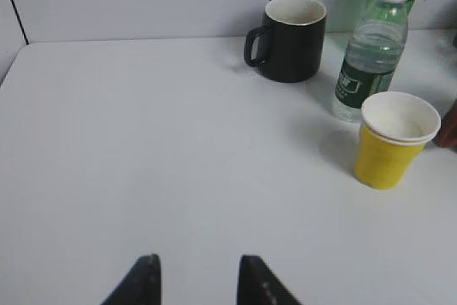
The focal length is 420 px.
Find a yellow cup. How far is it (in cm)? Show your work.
Pixel: (395, 138)
Endpoints: (391, 187), (404, 93)
Span in pixels = sqrt((404 - 391)^2 + (187 - 93)^2) = 95 px
Real span: about 9.8 cm
Depth = focal length * real span / span in pixels = 420 * 9.8 / 95 = 43.3 cm
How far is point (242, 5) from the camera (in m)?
0.65
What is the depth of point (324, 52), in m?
0.64
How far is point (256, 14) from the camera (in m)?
0.66
